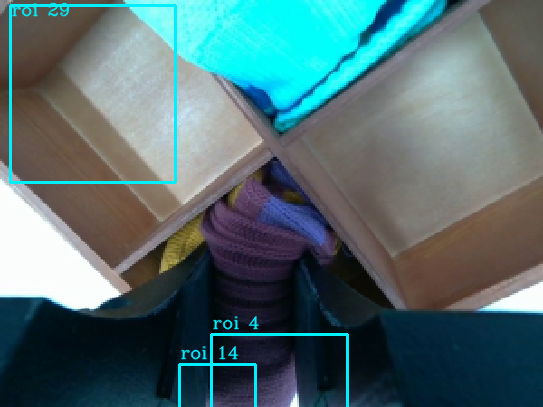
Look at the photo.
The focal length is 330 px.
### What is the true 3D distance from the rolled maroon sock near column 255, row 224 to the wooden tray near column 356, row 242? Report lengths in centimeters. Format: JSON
{"value_cm": 3.8}

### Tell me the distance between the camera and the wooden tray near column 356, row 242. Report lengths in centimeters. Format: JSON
{"value_cm": 12.0}

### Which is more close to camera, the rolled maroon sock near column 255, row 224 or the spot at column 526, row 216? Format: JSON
{"value": "rolled maroon sock near column 255, row 224"}

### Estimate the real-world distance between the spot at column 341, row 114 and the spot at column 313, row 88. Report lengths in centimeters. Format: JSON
{"value_cm": 4.5}

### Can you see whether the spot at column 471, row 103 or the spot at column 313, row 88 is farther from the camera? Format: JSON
{"value": "spot at column 471, row 103"}

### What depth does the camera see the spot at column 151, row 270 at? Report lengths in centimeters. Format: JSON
{"value_cm": 15.1}

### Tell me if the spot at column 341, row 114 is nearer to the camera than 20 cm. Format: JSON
{"value": true}

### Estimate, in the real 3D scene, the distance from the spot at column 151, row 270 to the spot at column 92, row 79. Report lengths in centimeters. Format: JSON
{"value_cm": 9.3}

